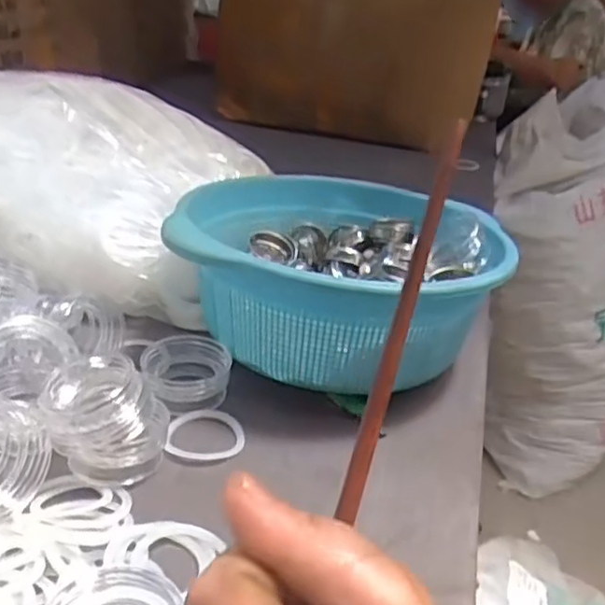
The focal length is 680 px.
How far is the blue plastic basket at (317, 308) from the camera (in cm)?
61.5
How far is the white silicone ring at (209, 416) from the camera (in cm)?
49.9
